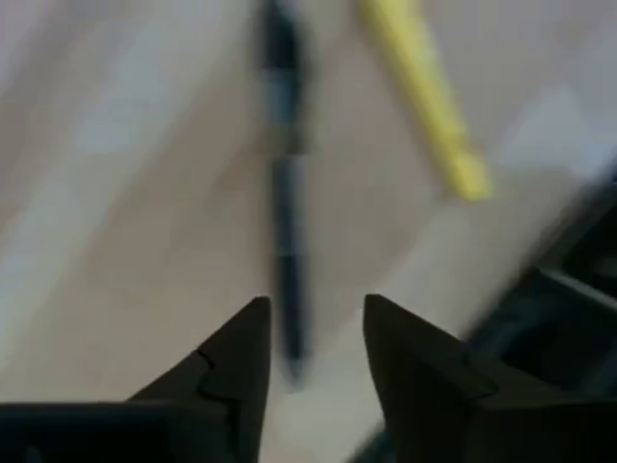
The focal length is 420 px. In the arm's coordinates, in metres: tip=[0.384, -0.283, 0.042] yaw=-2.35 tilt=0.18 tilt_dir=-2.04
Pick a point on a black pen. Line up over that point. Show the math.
Black pen: at (286, 259)
Spot straight below the gripper: (285, 255)
Gap right in the picture ≈ 0.000 m
Gap up in the picture ≈ -0.001 m
Picture right, in the arm's axes = (cos(yaw), sin(yaw)) = (cos(-2.35), sin(-2.35)) = (-0.703, -0.711)
Picture up, in the arm's axes = (-sin(yaw), cos(yaw)) = (0.711, -0.703)
Move = gap right × picture right + gap up × picture up = 0.000 × (-0.703, -0.711) + (-0.001) × (0.711, -0.703) = (-0.001, 0.001) m
Goal = tip + move = (0.384, -0.283) + (-0.001, 0.001) = (0.383, -0.282) m
Length of the move = √((-0.001)² + 0.001²) = 0.001 m
Lined up before the move (within 0.02 m)? 0.001 < 0.02, so yes
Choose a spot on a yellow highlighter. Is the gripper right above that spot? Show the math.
Yellow highlighter: at (419, 103)
Spot straight below the gripper: (285, 255)
Gap right in the picture ≈ 0.046 m
Gap up in the picture ≈ 0.051 m
Picture right, in the arm's axes = (cos(yaw), sin(yaw)) = (cos(-2.35), sin(-2.35)) = (-0.703, -0.711)
Picture up, in the arm's axes = (-sin(yaw), cos(yaw)) = (0.711, -0.703)
Move = gap right × picture right + gap up × picture up = 0.046 × (-0.703, -0.711) + 0.051 × (0.711, -0.703) = (0.004, -0.069) m
Goal = tip + move = (0.384, -0.283) + (0.004, -0.069) = (0.388, -0.352) m
Length of the move = √(0.004² + (-0.069)²) = 0.069 m
Lined up (within 0.02 m)? 0.069 ≥ 0.02, so no
